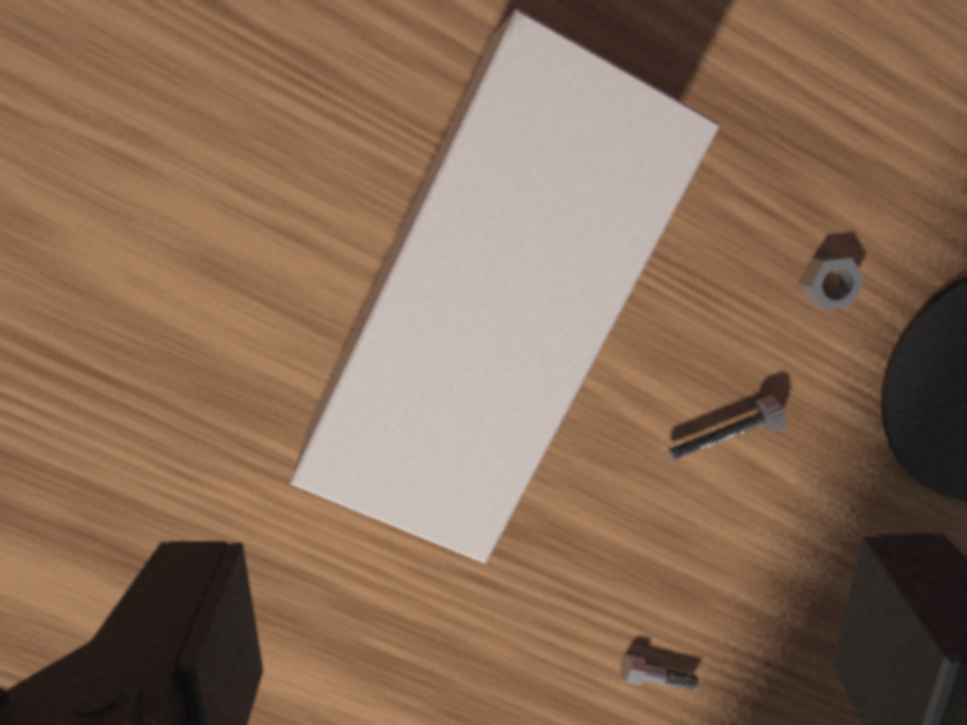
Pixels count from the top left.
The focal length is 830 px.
- Quick one: in the hand's frame, is the point at [609, 239] up or down from the tool line, and how far, in mm? Roughly is fine.
- up by 15 millimetres
- Is the nut leftward or rightward of the gripper?
Options: right | left
- right
- What left/right and up/down correction puts the bolt near [654, 674] dead ahead of the jaws?
Options: right by 54 millimetres; up by 150 millimetres | left by 54 millimetres; up by 150 millimetres | right by 54 millimetres; down by 150 millimetres | left by 54 millimetres; down by 150 millimetres
- right by 54 millimetres; down by 150 millimetres
- Which one is less far from the gripper tips: the box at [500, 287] or the bolt near [763, 417]?
Options: the box | the bolt
- the box
- How far does the bolt near [654, 674] lie from the point of view of this shot?
Options: 297 millimetres | 209 millimetres
- 297 millimetres
- How far is the point at [413, 694] laterally from where the fingertips are?
Options: left by 33 millimetres | right by 33 millimetres
- left by 33 millimetres
